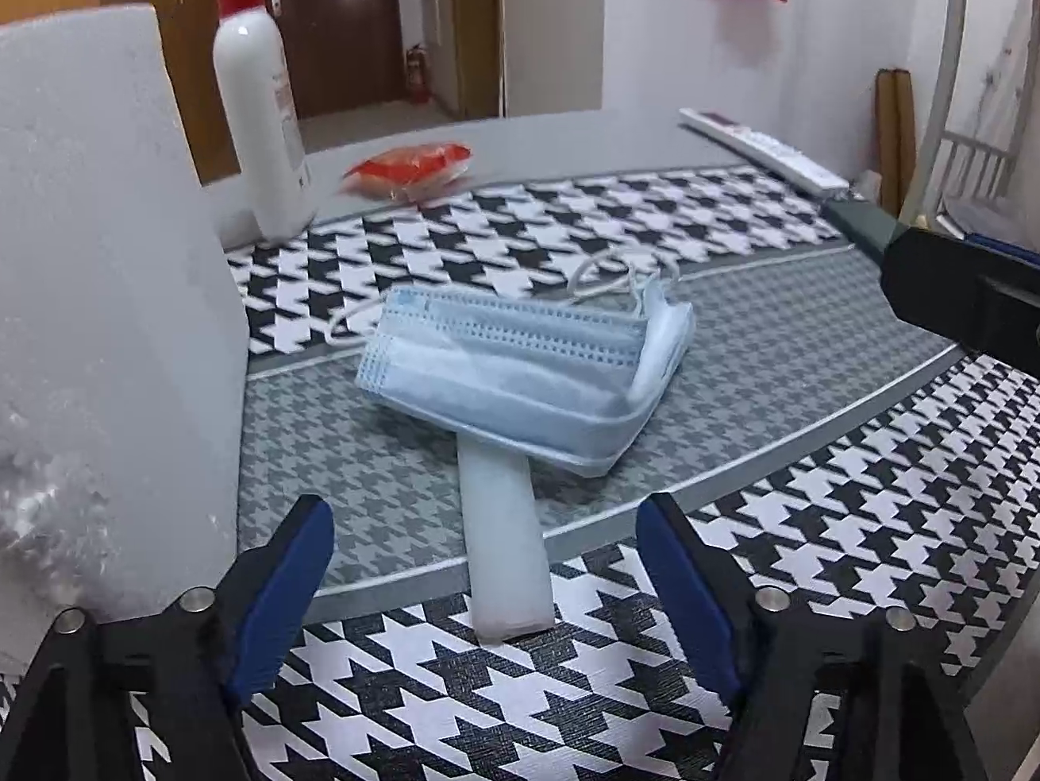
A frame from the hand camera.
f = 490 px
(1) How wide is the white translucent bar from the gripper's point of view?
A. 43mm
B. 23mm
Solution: B
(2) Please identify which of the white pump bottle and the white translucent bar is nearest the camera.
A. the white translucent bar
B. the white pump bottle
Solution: A
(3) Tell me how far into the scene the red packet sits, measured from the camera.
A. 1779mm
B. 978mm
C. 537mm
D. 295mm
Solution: D
